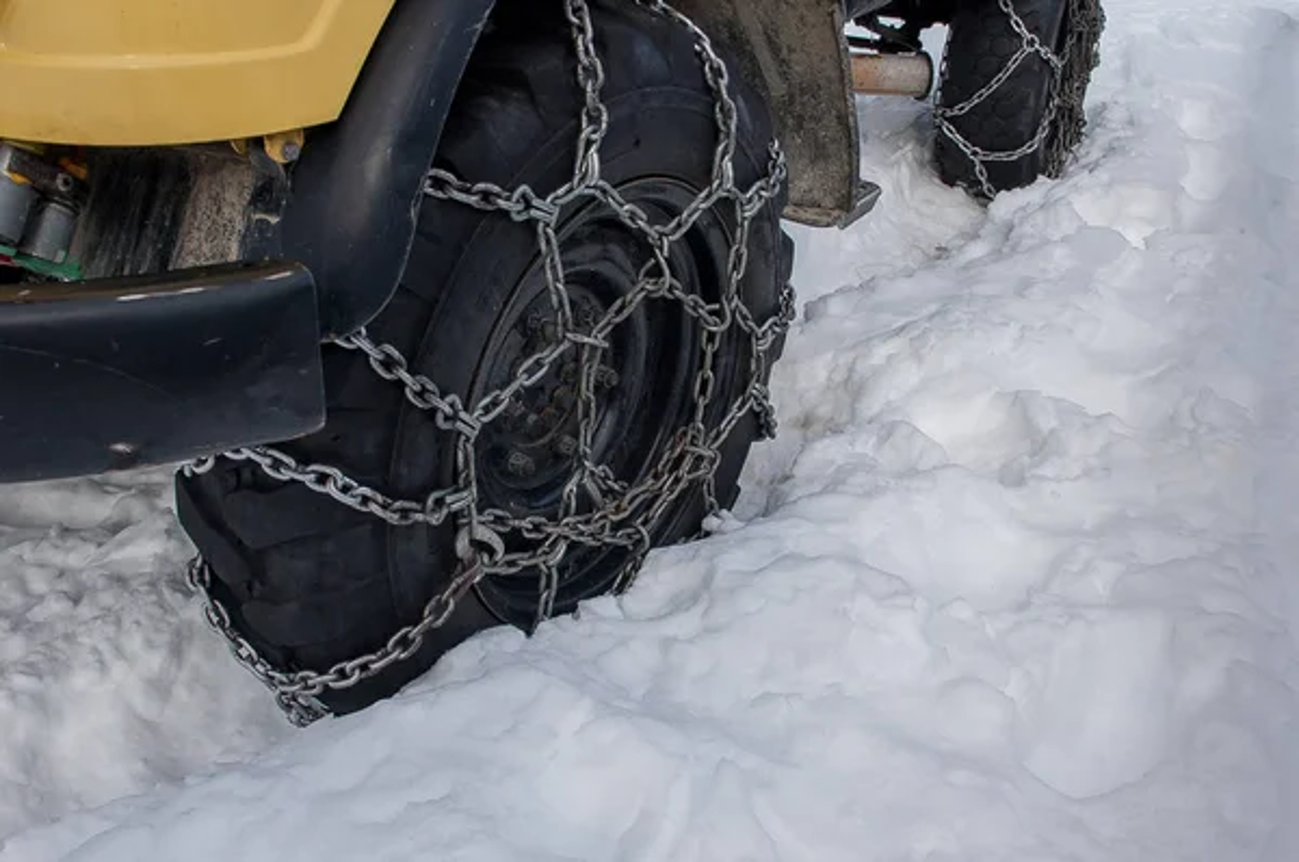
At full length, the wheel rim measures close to 0.5 metres.
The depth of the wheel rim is 2.1 metres.
